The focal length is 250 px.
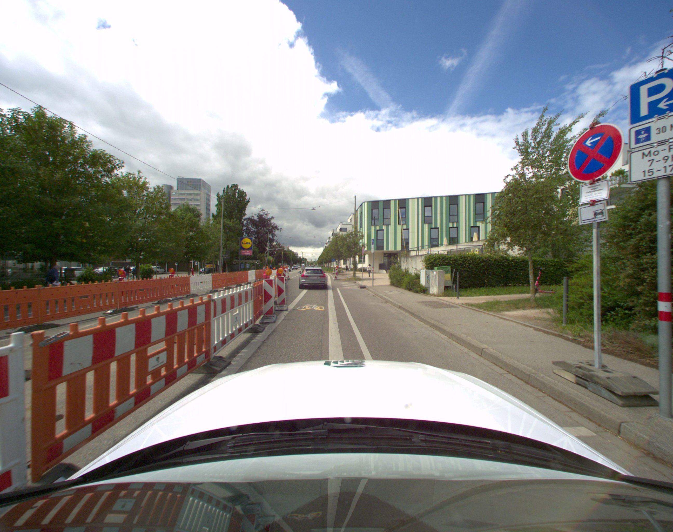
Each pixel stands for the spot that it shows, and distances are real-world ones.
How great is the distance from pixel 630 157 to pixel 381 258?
4131 cm

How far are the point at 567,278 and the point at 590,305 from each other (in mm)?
659

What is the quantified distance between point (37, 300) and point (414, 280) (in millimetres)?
13687

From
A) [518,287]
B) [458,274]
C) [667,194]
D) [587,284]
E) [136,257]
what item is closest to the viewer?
[667,194]

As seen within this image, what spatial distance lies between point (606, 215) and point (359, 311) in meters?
6.29

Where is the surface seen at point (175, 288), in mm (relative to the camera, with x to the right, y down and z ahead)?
(-7843, 1113, 11906)

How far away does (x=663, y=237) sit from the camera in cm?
363

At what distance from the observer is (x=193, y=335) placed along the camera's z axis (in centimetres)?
336

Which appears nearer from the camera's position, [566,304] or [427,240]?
[566,304]

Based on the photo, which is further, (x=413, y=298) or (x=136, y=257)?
(x=136, y=257)

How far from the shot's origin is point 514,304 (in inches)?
332

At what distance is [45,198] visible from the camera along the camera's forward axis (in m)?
13.1

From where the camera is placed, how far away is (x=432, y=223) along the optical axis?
121 feet

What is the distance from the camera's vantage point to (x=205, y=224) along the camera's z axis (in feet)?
105

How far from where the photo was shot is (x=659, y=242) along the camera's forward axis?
3649mm

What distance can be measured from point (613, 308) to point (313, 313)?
7017 millimetres

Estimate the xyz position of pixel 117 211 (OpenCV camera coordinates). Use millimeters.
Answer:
(-14248, -3307, 16029)

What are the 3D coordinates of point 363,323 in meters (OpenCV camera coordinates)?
(0.61, 1.58, 6.87)

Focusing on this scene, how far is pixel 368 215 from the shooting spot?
39.9 meters

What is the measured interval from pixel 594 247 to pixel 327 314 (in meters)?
6.58

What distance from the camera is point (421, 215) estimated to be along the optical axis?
1475 inches

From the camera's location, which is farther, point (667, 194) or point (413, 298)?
point (413, 298)

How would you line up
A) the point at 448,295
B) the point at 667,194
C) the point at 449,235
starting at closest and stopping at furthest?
the point at 667,194
the point at 448,295
the point at 449,235
